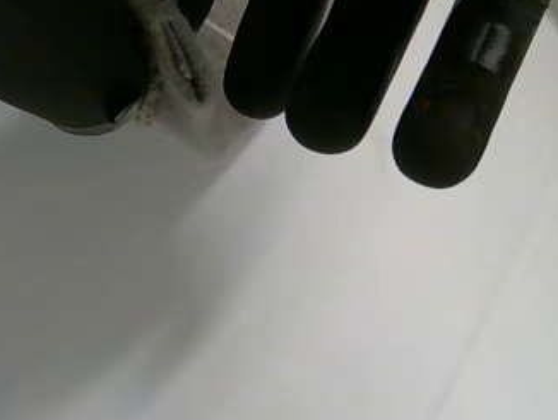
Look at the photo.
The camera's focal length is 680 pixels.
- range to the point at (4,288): 0.213 m
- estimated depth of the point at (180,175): 0.272 m
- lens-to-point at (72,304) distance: 0.226 m
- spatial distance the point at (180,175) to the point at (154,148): 0.015 m
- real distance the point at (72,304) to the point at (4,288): 0.023 m
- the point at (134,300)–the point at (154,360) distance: 0.022 m
